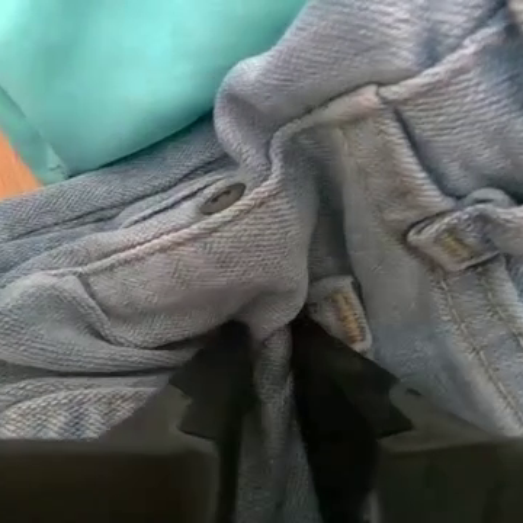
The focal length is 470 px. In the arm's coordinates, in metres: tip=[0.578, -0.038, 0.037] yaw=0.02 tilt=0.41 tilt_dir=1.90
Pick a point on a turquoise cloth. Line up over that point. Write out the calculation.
Turquoise cloth: pixel (93, 73)
Going straight down, the gripper lands at: (266, 345)
Error right in the picture ~ -0.033 m
Error up in the picture ~ 0.057 m
Picture right, in the arm's axes = (cos(yaw), sin(yaw)) = (cos(0.02), sin(0.02)) = (1.000, 0.020)
Picture up, in the arm's axes = (-sin(yaw), cos(yaw)) = (-0.020, 1.000)
Move = error right * picture right + error up * picture up = -0.033 * (1.000, 0.020) + 0.057 * (-0.020, 1.000) = (-0.034, 0.056) m
New position = tip + move = (0.578, -0.038) + (-0.034, 0.056) = (0.544, 0.018) m
Distance to move = sqrt((-0.034)**2 + 0.056**2) = 0.066 m
Lined up before moving (within 0.02 m)? 0.066 >= 0.02, so no
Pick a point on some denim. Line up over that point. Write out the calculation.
Denim: pixel (442, 137)
Going straight down, the gripper lands at: (266, 345)
Error right in the picture ~ 0.030 m
Error up in the picture ~ 0.039 m
Picture right, in the arm's axes = (cos(yaw), sin(yaw)) = (cos(0.02), sin(0.02)) = (1.000, 0.020)
Picture up, in the arm's axes = (-sin(yaw), cos(yaw)) = (-0.020, 1.000)
Move = error right * picture right + error up * picture up = 0.030 * (1.000, 0.020) + 0.039 * (-0.020, 1.000) = (0.029, 0.040) m
New position = tip + move = (0.578, -0.038) + (0.029, 0.040) = (0.607, 0.002) m
Distance to move = sqrt(0.029**2 + 0.040**2) = 0.049 m
Lined up before moving (within 0.02 m)? 0.049 >= 0.02, so no
